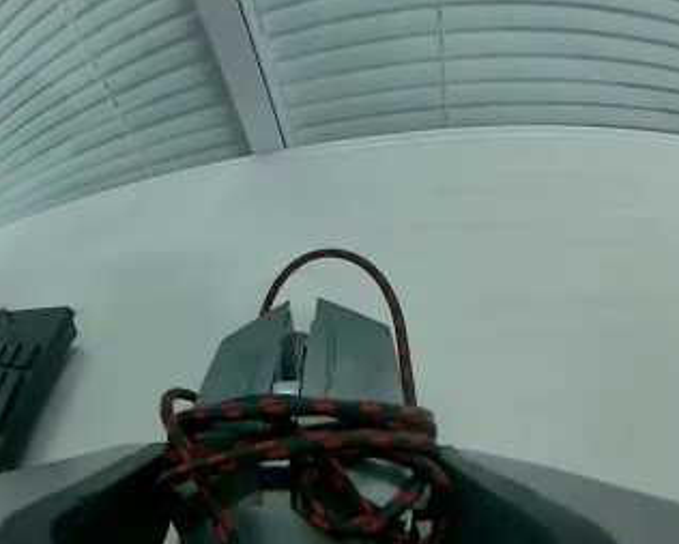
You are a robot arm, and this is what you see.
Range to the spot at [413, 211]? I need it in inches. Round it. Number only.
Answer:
9
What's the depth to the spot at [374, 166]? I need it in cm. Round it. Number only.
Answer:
29
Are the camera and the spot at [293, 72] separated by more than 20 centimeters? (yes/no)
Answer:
Yes.
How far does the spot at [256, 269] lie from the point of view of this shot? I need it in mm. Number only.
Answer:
221
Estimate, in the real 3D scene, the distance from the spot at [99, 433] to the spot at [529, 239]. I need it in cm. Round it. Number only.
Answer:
29
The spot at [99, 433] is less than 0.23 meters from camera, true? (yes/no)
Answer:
Yes.
